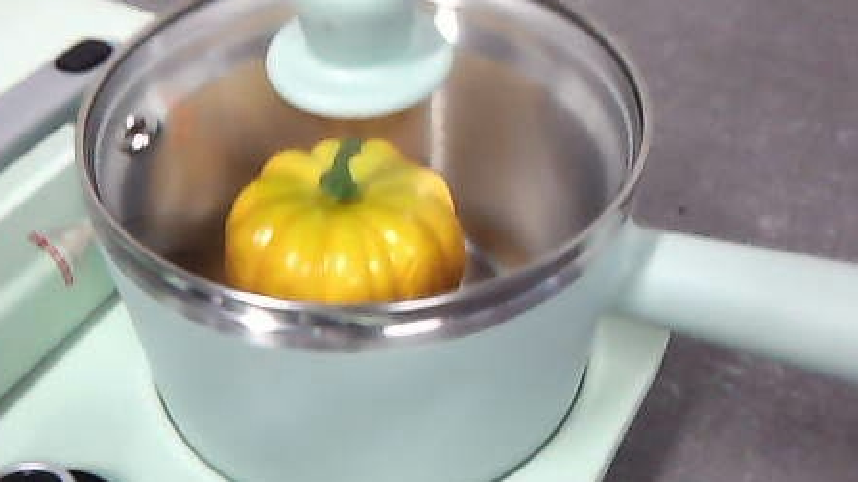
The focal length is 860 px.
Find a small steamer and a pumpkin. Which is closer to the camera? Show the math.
Small steamer: pixel (373, 377), depth ≈ 21.1 cm
Pumpkin: pixel (342, 227), depth ≈ 27.4 cm
Comparison: 21.1 < 27.4
Answer: small steamer
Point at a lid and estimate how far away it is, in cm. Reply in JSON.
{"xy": [361, 45], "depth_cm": 21.4}
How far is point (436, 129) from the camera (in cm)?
29.8
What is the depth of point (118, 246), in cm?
22.0
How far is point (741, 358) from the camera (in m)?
0.367
